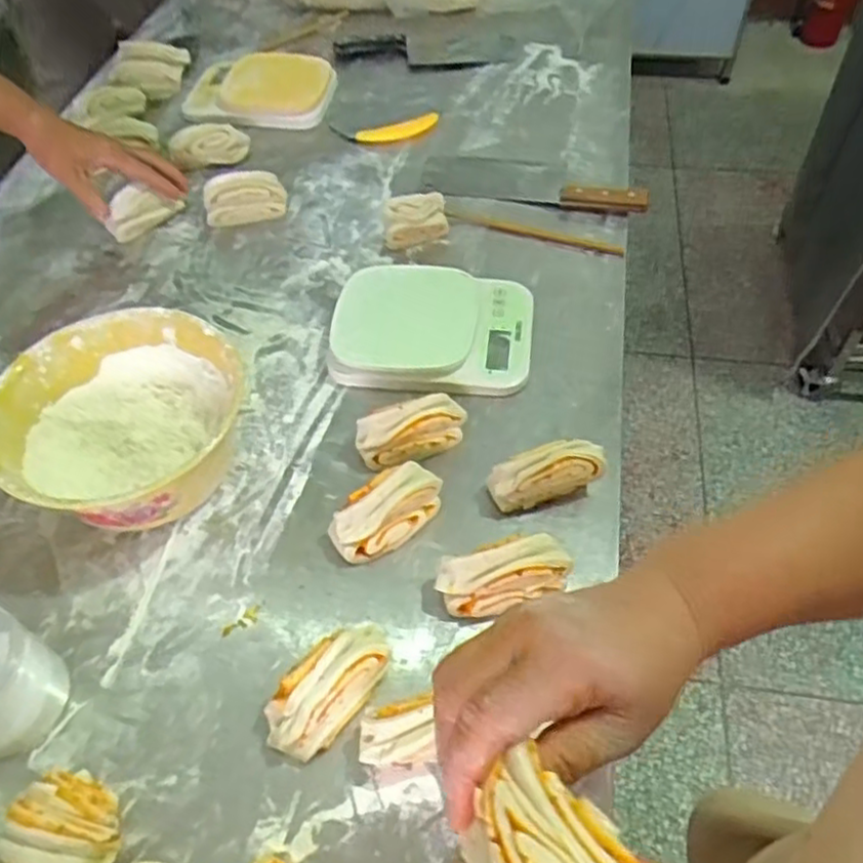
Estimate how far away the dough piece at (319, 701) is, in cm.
52.0
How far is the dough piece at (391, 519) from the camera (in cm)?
60.3
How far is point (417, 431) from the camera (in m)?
0.633
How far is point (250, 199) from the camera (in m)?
0.853
